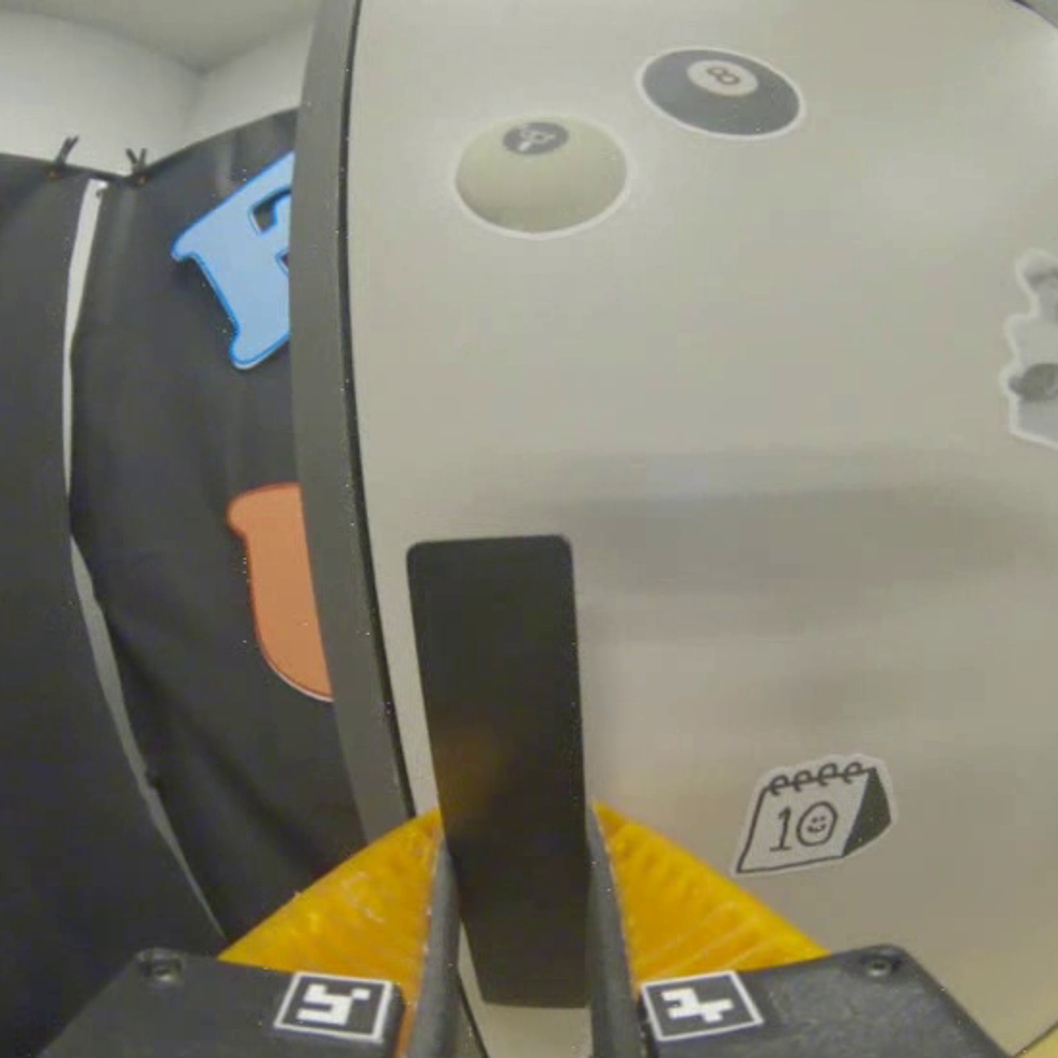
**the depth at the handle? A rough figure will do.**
Looks like 5 inches.

